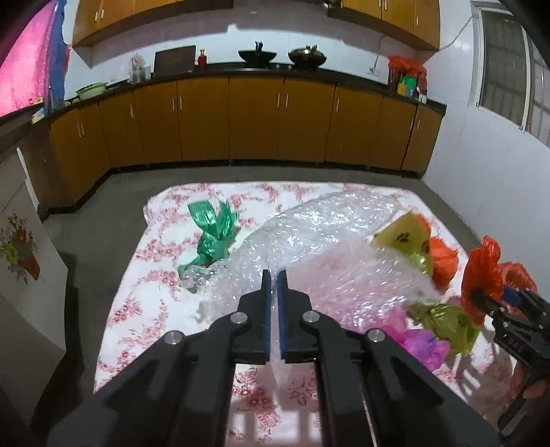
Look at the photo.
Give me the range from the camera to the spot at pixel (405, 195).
16.3 in
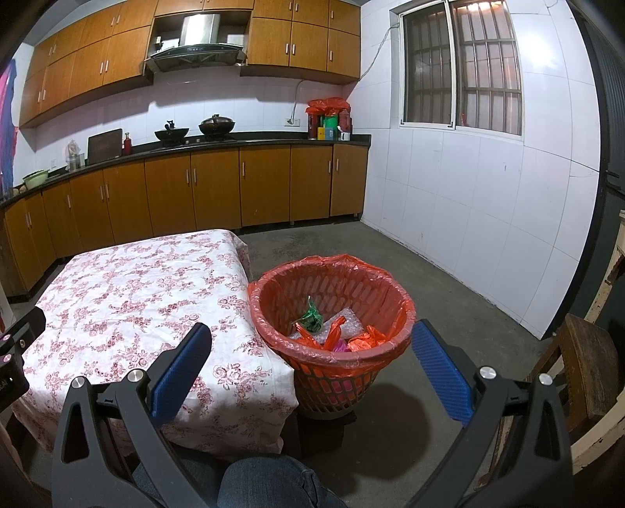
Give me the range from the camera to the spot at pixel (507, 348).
32.1 in
